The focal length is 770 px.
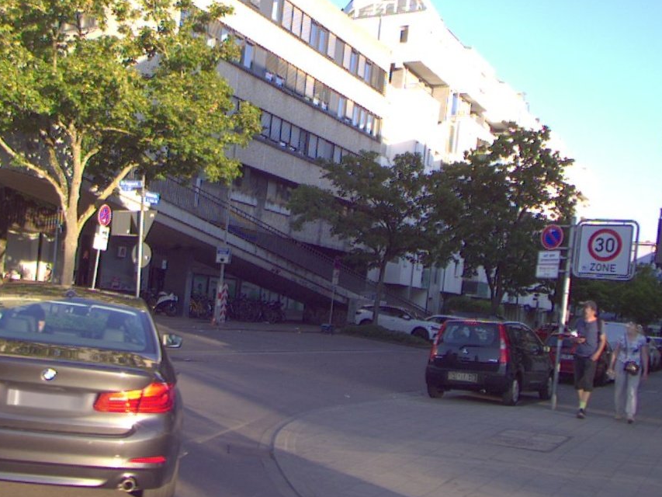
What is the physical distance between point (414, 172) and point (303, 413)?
78.5 ft

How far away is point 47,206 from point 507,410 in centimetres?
2300

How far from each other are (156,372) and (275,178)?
45.5 m

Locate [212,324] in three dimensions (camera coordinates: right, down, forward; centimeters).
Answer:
(-466, 287, 2953)

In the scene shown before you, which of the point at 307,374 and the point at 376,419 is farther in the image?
the point at 307,374

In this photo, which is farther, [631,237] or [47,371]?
[631,237]

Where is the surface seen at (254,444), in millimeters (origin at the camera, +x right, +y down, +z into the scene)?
(-868, 2128, 8462)

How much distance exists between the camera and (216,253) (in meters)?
29.2

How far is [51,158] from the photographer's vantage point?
20106 mm

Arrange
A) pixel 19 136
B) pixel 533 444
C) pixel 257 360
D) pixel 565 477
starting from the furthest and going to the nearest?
pixel 19 136 → pixel 257 360 → pixel 533 444 → pixel 565 477

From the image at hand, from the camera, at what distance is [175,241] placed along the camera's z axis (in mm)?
31875

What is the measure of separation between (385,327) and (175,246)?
1139 cm

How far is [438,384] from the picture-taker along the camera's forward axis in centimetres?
1464

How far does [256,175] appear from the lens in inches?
1907

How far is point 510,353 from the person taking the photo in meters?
14.4

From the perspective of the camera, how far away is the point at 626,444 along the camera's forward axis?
10387 millimetres

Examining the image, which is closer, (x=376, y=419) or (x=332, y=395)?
(x=376, y=419)

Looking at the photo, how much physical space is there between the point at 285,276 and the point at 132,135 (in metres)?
18.8

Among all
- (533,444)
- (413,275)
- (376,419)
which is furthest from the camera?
(413,275)

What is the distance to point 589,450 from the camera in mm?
9663

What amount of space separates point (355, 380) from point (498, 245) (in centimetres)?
3258

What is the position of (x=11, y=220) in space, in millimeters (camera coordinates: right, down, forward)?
(-15367, -1334, 35418)

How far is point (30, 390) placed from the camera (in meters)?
4.35
